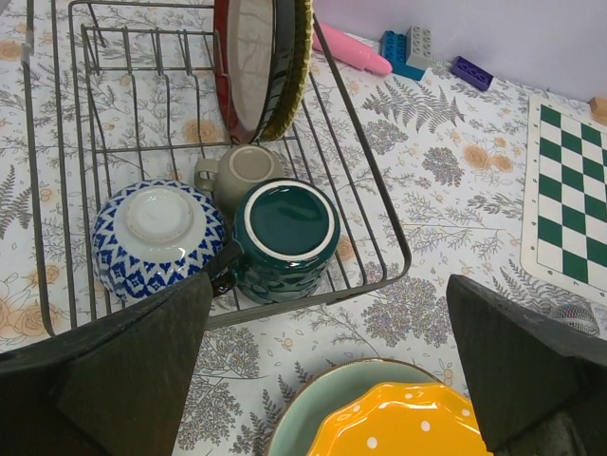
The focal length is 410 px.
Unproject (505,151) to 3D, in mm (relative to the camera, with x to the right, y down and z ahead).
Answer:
(285, -108, 557)

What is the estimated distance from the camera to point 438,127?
55.0 centimetres

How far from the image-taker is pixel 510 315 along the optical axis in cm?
9.6

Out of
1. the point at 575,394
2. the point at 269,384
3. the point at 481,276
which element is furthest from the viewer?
the point at 481,276

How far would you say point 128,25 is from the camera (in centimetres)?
51.9

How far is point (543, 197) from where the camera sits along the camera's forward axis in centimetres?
53.1

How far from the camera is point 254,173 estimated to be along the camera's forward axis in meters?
0.366

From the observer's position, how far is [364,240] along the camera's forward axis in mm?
445

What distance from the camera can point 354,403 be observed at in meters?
0.309

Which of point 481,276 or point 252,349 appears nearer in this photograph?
point 252,349

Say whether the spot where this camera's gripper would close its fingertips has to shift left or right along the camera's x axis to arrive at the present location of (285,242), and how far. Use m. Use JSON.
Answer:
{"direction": "left", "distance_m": 0.021}

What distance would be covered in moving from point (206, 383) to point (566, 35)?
65.4 cm

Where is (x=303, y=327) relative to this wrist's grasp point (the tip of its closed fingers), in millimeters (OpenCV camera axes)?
(-8, 74, 239)

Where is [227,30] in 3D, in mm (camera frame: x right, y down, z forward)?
(-83, -216, 454)

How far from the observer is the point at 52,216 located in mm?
391

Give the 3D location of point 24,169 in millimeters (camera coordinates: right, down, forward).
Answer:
(-266, -56, 405)

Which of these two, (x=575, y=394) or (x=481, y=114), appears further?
(x=481, y=114)

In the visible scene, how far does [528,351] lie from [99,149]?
0.446 meters

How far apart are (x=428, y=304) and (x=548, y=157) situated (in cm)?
32.5

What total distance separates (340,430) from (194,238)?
189 millimetres

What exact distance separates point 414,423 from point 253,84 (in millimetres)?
342

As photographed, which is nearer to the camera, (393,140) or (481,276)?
(481,276)

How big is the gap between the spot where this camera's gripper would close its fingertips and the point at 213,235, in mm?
214

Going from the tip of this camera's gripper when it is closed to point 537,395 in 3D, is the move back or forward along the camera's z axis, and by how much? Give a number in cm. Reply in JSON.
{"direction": "back", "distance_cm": 6.8}

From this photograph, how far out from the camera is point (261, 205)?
314mm

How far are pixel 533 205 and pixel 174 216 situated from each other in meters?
0.449

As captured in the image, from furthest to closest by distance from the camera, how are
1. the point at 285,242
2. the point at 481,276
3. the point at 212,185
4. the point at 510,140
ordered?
the point at 510,140, the point at 481,276, the point at 212,185, the point at 285,242
